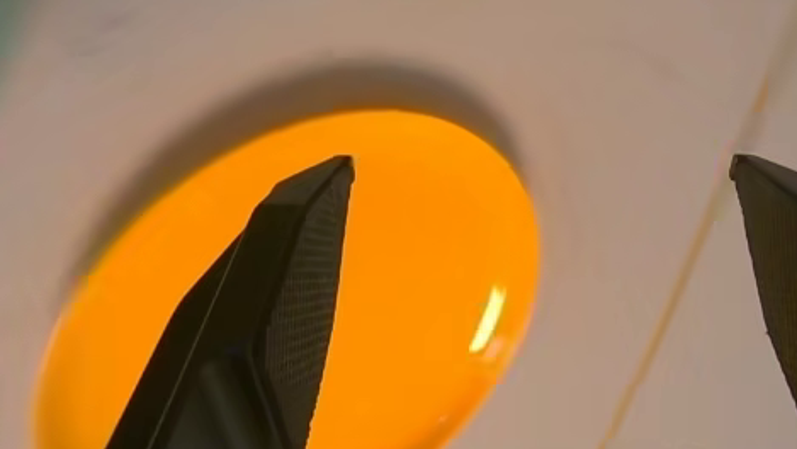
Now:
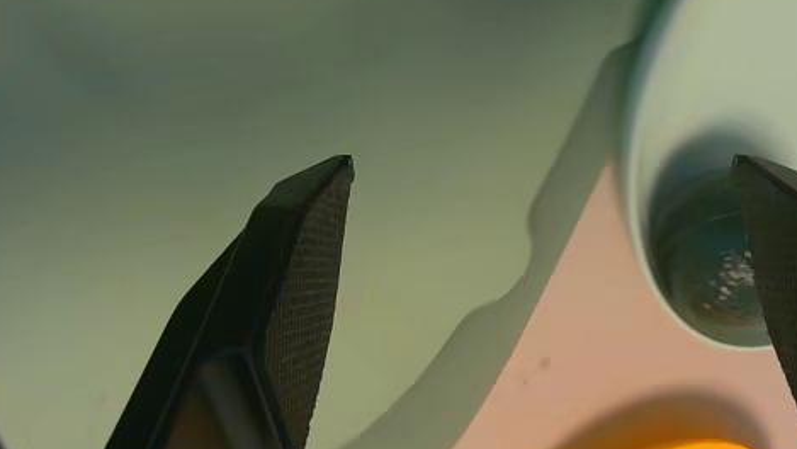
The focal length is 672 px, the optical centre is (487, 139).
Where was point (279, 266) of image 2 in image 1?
on the gripper
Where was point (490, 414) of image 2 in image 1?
[33, 67]
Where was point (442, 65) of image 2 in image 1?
out of view
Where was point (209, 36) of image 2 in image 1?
out of view
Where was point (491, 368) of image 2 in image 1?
[2, 2]
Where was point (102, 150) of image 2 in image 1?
out of view
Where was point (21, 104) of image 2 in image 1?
out of view
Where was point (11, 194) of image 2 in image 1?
out of view
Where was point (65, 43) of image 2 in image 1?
out of view
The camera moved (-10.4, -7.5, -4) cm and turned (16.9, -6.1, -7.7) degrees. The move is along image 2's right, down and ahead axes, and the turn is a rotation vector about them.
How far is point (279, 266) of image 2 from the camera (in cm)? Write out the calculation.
Same point in image 1: it moves with the camera, so can't triangulate
Estimated depth: about 9.0 cm
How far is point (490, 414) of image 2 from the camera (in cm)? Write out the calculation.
Same point in image 1: (33, 67)
Lens distortion: small
Corrected for the turn = (33, 67) rotated by (-16.9, 6.1, 7.7) degrees = (130, 212)
Shift in x = 130 - 490 = -360 px
Pixels from centre = 130 - 487 = -357 px
Depth = (focal length * move right - pixels from centre * move ahead) / shift = (672 * (-10.4) - (-357) * (-4)) / (-360) = (-6988.8 - 1428) / (-360) = -8416.8 / (-360) = 23.4 cm
